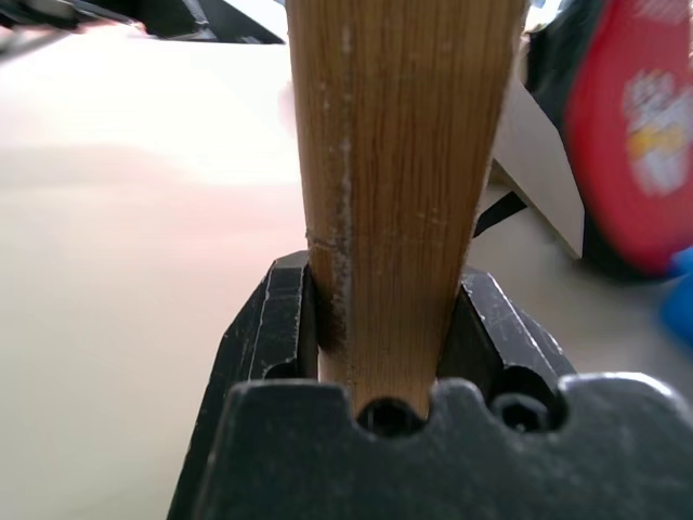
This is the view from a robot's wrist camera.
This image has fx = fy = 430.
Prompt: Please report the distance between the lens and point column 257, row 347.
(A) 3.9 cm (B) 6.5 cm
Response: (B)

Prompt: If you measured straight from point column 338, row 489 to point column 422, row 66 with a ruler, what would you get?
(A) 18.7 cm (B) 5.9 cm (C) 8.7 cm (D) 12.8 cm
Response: (B)

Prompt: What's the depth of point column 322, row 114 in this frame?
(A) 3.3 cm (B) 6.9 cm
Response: (B)

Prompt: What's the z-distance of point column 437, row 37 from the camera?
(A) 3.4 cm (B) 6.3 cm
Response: (B)

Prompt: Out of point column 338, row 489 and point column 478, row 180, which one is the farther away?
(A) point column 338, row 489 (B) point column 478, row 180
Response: (B)

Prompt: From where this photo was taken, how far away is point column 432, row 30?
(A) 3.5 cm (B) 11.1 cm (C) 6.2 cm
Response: (C)

